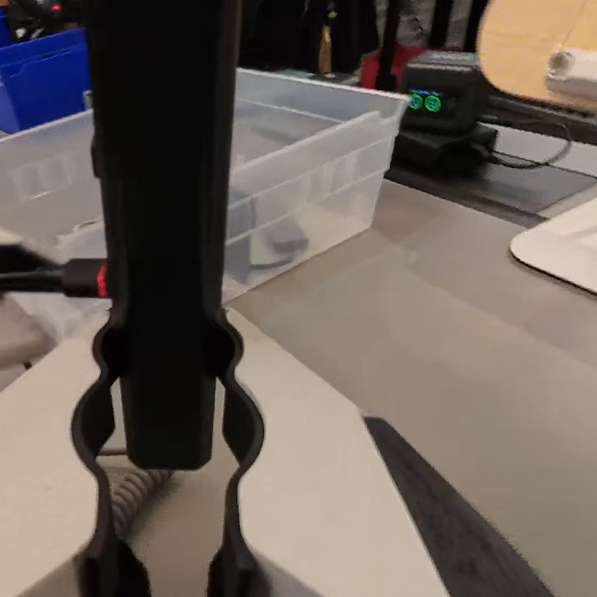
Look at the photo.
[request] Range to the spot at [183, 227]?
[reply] ~4 inches
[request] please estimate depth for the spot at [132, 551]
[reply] ~9 inches
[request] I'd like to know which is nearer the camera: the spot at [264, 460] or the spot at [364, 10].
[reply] the spot at [264, 460]
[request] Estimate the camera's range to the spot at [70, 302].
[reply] ~12 inches
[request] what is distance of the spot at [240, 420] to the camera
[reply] ~4 inches
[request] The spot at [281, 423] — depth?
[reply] ~4 inches
